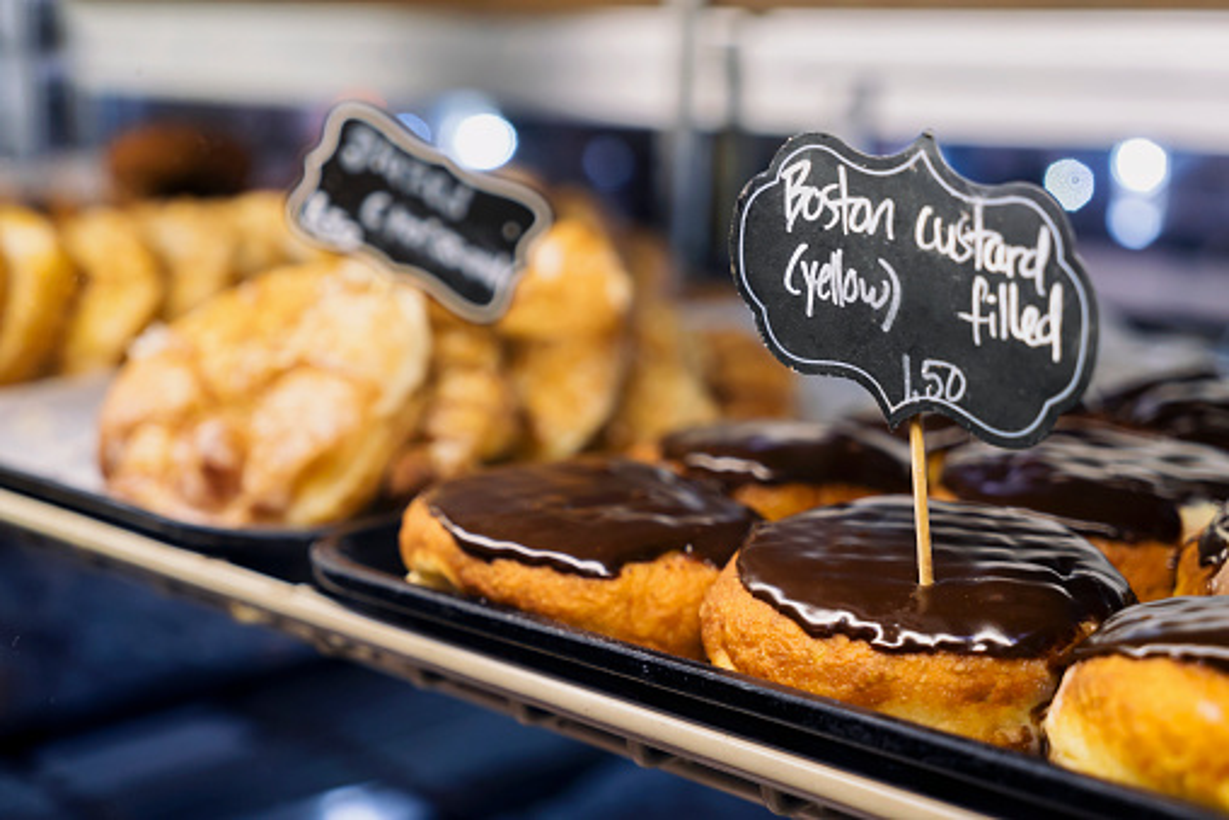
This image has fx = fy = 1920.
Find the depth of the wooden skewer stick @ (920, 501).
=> 428 mm
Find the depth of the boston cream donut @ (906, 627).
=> 408 mm
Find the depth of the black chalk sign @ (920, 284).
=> 416 mm
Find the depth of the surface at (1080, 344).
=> 396 mm
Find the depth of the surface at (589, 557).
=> 456 mm
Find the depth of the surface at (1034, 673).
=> 404 mm
